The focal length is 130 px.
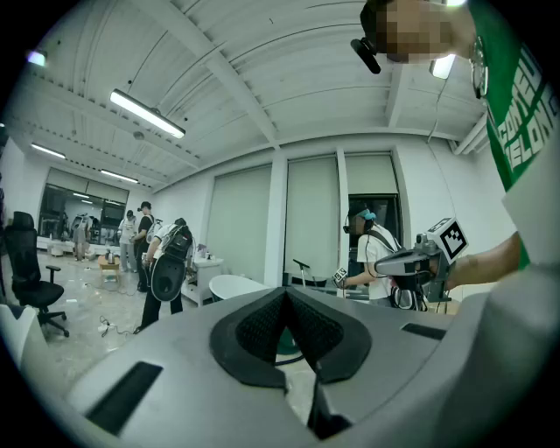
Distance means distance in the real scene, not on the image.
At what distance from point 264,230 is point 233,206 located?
0.89 m

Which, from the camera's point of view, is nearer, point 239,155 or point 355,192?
point 355,192

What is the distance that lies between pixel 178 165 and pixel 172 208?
1277 millimetres

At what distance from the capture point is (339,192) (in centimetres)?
178.0

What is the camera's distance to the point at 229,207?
2.57m

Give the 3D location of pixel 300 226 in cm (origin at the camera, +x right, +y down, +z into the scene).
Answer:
(29.5, 5.5, 199.9)

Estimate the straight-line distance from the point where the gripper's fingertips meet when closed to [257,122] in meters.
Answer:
2.00

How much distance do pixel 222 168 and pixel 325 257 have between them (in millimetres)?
2645

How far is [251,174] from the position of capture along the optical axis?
98.49 inches

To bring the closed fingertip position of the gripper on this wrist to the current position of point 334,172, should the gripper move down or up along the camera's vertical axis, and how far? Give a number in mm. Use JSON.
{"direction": "up", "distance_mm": 829}

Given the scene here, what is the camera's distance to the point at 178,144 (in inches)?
81.09

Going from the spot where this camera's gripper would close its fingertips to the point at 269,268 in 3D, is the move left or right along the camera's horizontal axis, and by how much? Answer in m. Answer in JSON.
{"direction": "left", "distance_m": 0.171}

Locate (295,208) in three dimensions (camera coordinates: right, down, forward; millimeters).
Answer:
(223, -220, 2071)

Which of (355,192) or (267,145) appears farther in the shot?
(267,145)

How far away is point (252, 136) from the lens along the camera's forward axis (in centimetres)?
204.3

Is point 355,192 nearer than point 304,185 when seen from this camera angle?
Yes

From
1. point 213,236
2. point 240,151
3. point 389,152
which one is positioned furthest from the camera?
point 213,236

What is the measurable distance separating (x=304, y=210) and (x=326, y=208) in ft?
1.09

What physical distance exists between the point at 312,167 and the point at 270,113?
105.5 cm

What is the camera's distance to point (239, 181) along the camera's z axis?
2594mm

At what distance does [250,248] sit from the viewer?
2224 mm

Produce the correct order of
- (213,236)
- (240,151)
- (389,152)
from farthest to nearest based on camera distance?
1. (213,236)
2. (240,151)
3. (389,152)

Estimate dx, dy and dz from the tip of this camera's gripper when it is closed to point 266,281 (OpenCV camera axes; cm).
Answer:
(-22.4, 80.8, 172.2)

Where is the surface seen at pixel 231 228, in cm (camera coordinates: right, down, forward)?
(-96.0, 12.1, 245.5)

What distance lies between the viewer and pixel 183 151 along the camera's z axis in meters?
2.25

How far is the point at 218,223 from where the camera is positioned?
8.589 ft

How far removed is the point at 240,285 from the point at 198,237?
1.58 m
